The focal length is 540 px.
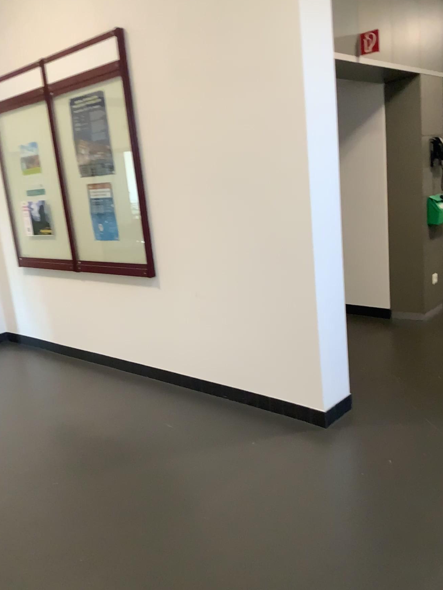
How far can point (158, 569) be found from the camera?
6.70 feet

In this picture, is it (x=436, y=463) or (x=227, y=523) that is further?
(x=436, y=463)

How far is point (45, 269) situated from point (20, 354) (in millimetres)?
874

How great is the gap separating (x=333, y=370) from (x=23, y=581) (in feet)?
6.14

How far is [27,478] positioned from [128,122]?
7.34 ft

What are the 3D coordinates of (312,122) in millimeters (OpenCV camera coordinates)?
(466, -878, 2729)

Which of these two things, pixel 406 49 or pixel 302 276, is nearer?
pixel 302 276

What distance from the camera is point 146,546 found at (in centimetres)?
218

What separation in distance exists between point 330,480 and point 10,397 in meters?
2.46

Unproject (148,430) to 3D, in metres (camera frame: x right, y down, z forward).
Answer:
(-0.43, 0.81, 3.19)

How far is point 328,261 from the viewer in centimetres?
296

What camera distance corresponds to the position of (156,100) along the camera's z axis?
131 inches

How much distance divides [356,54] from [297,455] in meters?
2.60

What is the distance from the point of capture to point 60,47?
383cm

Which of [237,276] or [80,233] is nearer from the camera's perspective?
[237,276]

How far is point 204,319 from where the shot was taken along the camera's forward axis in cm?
351

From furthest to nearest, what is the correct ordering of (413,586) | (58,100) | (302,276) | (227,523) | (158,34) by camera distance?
(58,100), (158,34), (302,276), (227,523), (413,586)

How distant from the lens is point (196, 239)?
11.1 feet

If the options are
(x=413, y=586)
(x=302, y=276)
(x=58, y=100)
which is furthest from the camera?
(x=58, y=100)

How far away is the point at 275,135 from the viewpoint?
9.22 feet

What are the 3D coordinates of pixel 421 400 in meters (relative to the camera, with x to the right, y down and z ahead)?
(1.21, 0.64, 3.25)

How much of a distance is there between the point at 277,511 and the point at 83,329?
2673 millimetres

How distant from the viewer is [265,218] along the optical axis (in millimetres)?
2978
